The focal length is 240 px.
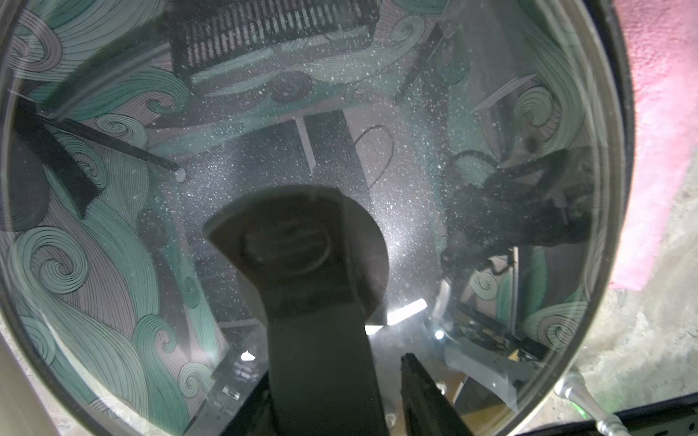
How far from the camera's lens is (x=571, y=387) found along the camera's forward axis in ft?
0.789

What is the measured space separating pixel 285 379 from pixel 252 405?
0.011m

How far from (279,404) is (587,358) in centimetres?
33.0

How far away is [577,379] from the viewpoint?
244 mm

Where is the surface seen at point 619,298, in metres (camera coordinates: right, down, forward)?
(0.257, 0.066, 0.227)

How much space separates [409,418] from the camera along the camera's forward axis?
0.272 feet

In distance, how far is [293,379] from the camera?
7.0cm

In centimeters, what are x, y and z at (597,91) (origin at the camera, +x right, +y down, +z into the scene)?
(12.0, -5.8, 11.6)

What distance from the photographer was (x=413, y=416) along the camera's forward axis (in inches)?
3.10

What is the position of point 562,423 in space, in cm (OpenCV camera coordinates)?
(23.5, 20.3, 26.1)

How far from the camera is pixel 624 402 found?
0.257 m

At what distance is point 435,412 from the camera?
64mm

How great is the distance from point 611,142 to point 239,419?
0.189 m

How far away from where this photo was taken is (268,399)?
0.233 feet

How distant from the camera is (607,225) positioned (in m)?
0.132
